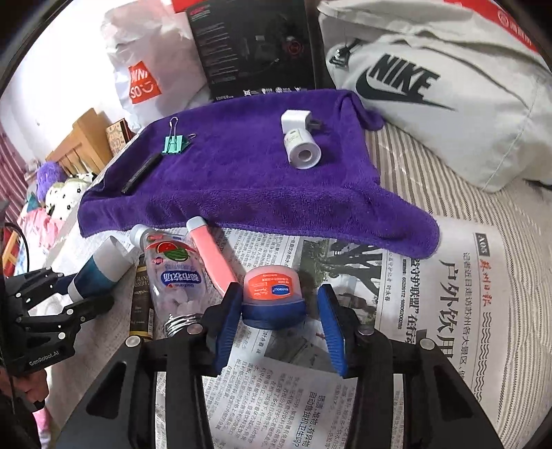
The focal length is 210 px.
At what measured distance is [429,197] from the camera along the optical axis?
15.4 centimetres

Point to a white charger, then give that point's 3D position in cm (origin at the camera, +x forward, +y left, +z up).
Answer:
[293, 121], at (20.7, -1.4, 12.3)

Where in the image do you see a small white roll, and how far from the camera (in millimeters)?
[304,150], 178 millimeters

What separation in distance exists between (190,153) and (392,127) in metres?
0.267

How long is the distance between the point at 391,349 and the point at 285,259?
0.093 meters

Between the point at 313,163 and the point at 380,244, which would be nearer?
the point at 380,244

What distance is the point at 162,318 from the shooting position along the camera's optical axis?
0.100 metres

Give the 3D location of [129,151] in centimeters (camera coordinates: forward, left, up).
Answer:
(25.2, 23.6, 13.1)

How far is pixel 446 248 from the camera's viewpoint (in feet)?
0.387

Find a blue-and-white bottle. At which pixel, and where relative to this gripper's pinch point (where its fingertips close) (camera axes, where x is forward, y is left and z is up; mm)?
(100, 269), offset (-4, 147, 9)

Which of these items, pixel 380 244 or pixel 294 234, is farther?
pixel 294 234

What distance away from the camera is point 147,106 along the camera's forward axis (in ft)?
0.987

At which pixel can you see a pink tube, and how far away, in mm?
(212, 257), 141 mm

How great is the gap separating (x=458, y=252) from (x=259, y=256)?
0.482ft

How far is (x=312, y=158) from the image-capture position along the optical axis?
0.587 ft

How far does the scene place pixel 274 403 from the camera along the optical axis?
90 millimetres

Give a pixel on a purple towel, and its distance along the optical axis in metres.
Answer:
(242, 180), 0.192 metres

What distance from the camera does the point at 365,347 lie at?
0.068 meters

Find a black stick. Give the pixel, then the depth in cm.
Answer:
(141, 173), 23.2 cm

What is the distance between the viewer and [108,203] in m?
0.173

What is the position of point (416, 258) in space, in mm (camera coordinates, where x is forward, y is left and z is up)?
(122, -92, -16)

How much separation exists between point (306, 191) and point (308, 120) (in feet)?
0.432

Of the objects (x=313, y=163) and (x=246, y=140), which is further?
(x=246, y=140)
